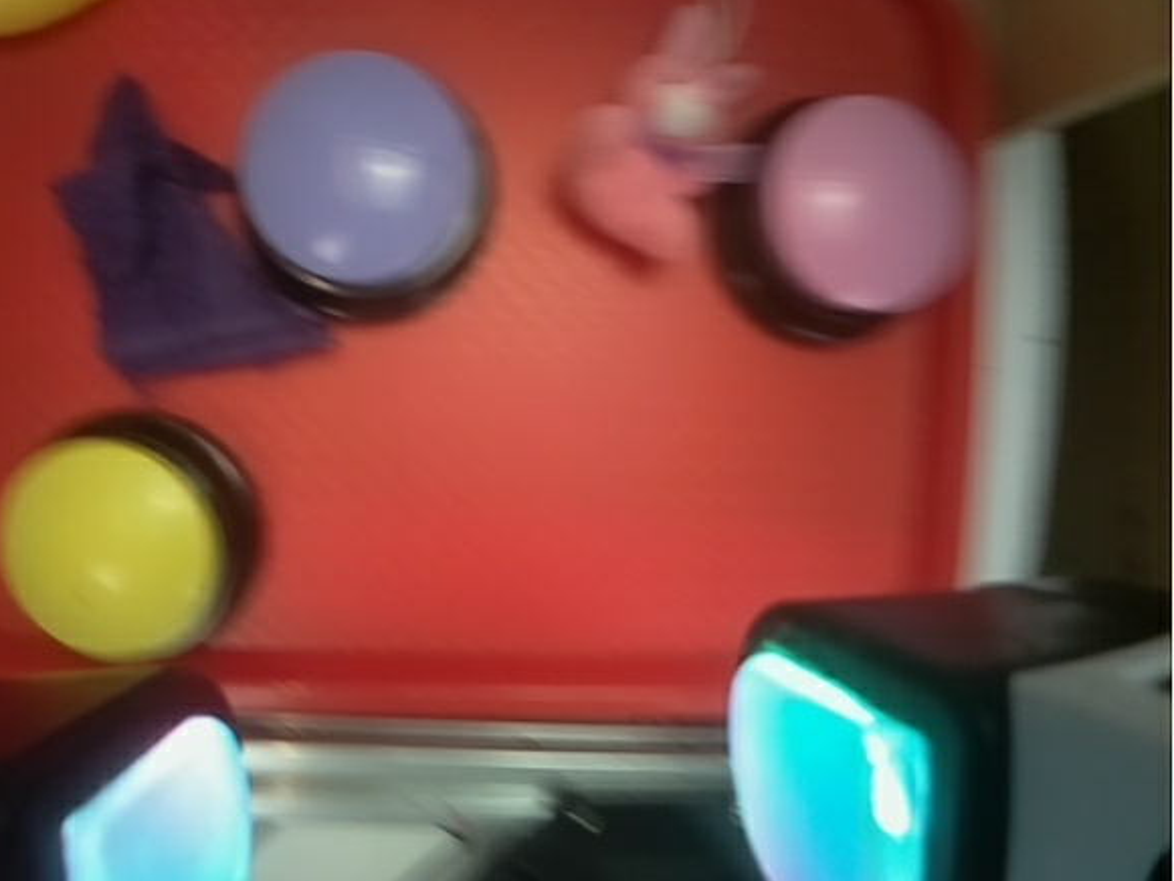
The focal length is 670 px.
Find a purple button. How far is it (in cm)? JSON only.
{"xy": [362, 178], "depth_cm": 19.3}
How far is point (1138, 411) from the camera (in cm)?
23.3
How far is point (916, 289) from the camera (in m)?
0.203
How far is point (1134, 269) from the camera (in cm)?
23.1
